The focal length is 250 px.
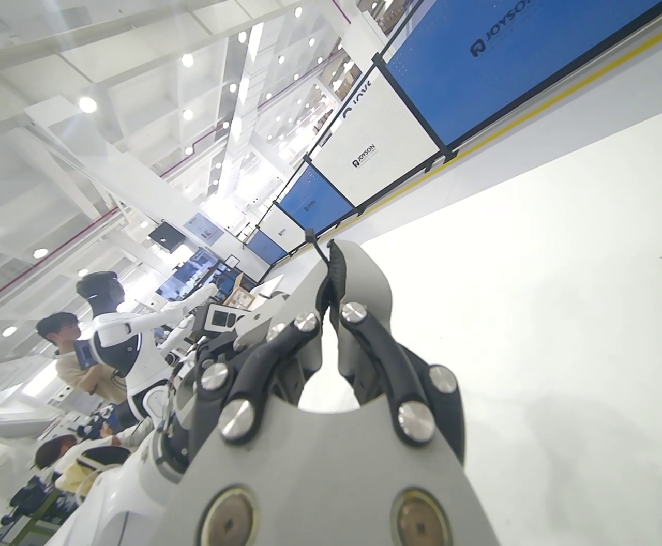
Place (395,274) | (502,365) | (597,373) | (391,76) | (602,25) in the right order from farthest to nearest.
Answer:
1. (391,76)
2. (602,25)
3. (395,274)
4. (502,365)
5. (597,373)

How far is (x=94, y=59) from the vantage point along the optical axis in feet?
14.644

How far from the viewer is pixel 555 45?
4.750 feet

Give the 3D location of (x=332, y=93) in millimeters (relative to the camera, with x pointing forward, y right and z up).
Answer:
(7274, -73, 5305)

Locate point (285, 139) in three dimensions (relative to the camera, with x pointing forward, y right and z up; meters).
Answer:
(7.200, -1.511, 3.821)

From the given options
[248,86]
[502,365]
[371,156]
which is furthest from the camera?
[248,86]

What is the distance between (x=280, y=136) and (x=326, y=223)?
5.124m

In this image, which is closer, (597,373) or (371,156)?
(597,373)

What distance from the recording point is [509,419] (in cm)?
20.0

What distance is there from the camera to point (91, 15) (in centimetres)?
433.4

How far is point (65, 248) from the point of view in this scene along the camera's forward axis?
17.884 ft

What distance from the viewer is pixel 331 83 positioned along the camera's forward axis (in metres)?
7.386

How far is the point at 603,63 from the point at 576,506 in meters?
2.336

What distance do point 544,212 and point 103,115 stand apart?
307.16 inches

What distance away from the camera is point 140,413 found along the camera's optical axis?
1314 millimetres

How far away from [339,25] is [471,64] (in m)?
8.228

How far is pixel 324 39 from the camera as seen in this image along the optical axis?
739.5 cm

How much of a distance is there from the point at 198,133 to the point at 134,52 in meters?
2.288

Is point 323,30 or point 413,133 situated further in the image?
point 323,30

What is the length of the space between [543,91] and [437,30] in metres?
0.861

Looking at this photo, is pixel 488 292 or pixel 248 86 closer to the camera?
pixel 488 292

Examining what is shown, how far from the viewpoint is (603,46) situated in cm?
136.1

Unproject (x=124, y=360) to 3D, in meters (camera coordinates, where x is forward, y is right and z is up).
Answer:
(1.266, -1.164, -0.541)
